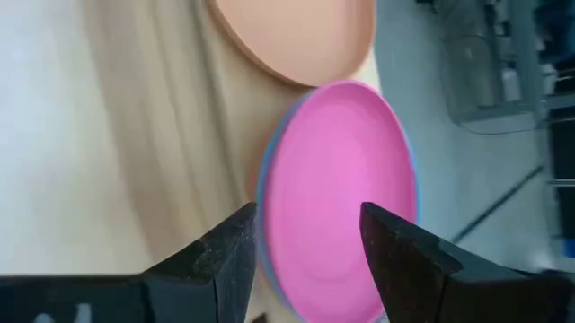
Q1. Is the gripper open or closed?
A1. The gripper is open, with a gap between its fingers.

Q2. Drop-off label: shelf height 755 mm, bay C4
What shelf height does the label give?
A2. 755 mm

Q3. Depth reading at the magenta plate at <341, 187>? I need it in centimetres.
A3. around 24.6 centimeters

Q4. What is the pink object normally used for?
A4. It looks like a plate, which is normally used for serving food.

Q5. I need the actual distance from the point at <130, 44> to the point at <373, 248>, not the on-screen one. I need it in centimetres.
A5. around 22.7 centimeters

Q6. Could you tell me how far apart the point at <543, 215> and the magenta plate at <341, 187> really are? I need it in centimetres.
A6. around 438.0 centimeters

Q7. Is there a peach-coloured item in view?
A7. Yes, near the top.

